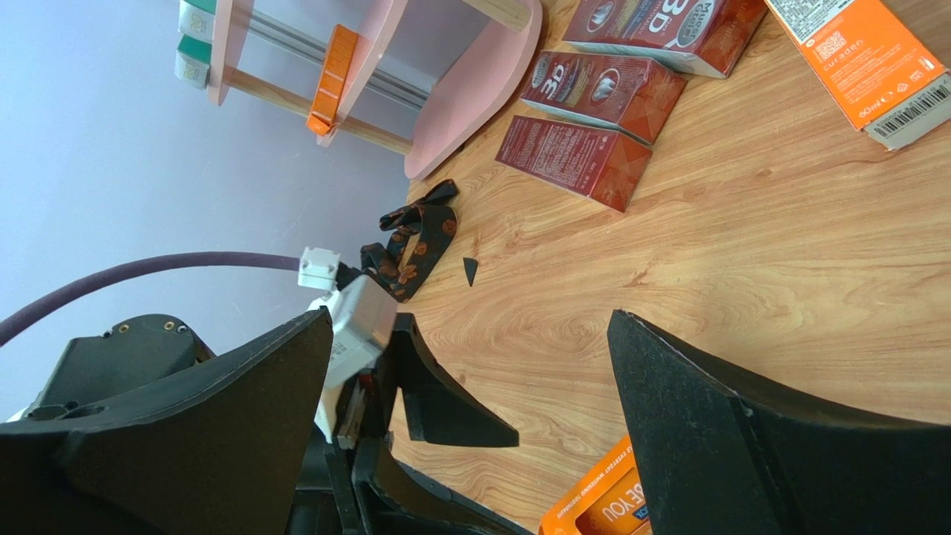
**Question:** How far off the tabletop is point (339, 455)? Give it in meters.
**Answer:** 0.201 m

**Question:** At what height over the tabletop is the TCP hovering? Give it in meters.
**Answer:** 0.204 m

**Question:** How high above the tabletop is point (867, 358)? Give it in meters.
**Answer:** 0.000 m

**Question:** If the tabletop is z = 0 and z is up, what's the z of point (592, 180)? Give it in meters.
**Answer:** 0.041 m

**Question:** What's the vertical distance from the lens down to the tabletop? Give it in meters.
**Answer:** 0.274 m

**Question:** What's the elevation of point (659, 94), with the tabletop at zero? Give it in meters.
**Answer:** 0.020 m

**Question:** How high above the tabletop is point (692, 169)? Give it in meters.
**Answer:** 0.000 m

